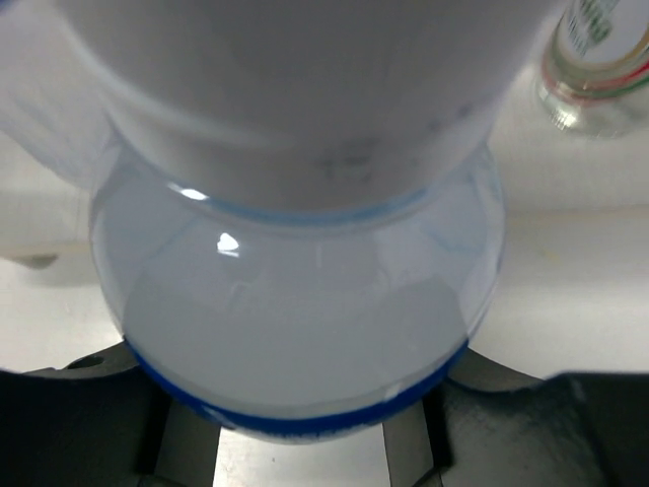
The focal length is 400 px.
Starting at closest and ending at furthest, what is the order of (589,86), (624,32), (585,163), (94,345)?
(624,32) < (589,86) < (585,163) < (94,345)

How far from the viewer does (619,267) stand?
0.798ft

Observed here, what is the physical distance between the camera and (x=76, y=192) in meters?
0.187

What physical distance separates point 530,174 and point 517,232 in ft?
0.228

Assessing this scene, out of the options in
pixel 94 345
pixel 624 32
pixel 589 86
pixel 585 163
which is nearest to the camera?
pixel 624 32

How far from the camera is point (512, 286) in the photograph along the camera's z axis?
24.0cm

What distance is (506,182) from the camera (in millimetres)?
189

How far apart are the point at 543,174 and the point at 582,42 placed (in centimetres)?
5.7

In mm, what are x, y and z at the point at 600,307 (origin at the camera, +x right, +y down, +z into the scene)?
(167, 37, 236)

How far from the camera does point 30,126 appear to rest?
0.198m

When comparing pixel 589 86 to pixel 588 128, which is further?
pixel 588 128

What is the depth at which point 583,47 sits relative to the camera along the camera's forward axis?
0.538ft

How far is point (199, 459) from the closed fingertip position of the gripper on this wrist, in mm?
112

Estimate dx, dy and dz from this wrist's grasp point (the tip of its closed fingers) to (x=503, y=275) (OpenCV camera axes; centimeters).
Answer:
(11.6, 0.0, 9.3)

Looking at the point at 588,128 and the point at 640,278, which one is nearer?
the point at 588,128

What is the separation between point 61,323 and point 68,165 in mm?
100

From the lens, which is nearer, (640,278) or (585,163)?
(585,163)

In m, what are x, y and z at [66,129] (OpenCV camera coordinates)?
(-0.129, -0.059, 0.198)

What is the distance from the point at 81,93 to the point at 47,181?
0.051 metres

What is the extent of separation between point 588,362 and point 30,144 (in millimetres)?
322

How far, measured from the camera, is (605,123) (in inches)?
7.49

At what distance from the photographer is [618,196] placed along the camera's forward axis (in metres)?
0.187

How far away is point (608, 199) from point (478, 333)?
0.097 m

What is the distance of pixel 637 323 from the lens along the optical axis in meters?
0.233

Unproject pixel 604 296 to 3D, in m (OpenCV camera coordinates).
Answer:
(0.171, 0.031, 0.238)

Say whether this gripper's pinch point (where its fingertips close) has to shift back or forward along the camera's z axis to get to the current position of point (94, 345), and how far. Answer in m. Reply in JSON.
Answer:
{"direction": "forward", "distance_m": 0.080}

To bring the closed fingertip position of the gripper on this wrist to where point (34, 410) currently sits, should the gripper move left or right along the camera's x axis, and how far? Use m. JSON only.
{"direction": "left", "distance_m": 0.017}
